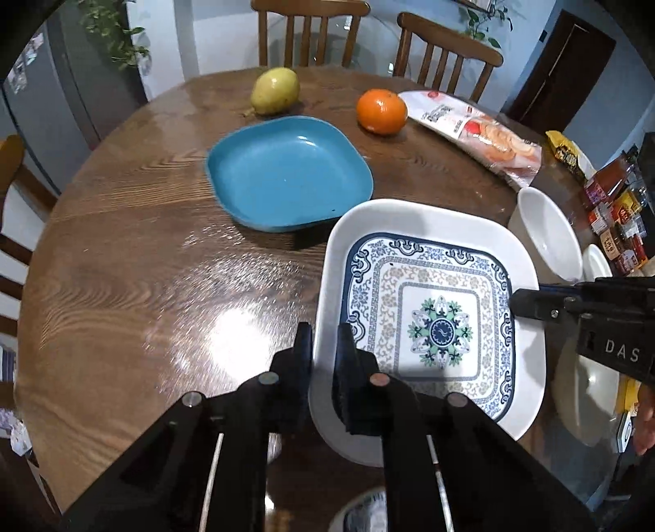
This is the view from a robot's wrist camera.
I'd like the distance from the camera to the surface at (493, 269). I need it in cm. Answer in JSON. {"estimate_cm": 16.8}
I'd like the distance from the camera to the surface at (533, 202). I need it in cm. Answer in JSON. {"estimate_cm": 20.9}
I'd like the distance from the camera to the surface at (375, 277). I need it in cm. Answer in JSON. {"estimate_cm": 15.0}
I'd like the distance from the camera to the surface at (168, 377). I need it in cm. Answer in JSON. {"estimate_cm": 13.4}
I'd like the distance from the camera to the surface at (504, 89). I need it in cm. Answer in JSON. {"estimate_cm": 91.0}
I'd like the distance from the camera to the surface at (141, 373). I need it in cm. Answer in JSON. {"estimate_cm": 13.1}
